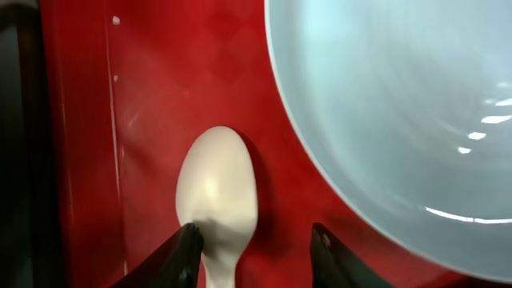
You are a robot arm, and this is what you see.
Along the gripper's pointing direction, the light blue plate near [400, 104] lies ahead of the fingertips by 0.031 m.
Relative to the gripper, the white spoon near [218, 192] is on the left.
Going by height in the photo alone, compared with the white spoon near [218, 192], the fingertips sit lower.
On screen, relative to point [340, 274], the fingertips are higher.
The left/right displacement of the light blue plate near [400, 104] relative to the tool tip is 0.059 m to the right.
